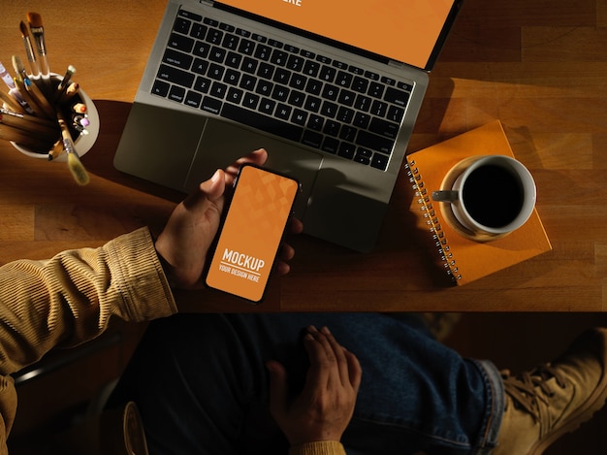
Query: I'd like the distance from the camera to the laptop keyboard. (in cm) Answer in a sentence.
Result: The laptop keyboard appears at a camera distance of 97.4 cm.
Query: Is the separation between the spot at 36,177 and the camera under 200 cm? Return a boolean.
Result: true
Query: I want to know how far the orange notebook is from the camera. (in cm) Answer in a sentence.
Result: From where the picture was taken, the orange notebook is about 99.3 cm away.
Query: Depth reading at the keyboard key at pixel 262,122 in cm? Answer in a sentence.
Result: The depth at the keyboard key at pixel 262,122 is 97.5 cm.
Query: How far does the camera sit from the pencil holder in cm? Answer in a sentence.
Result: The distance between the lens and the pencil holder is 90.1 cm.
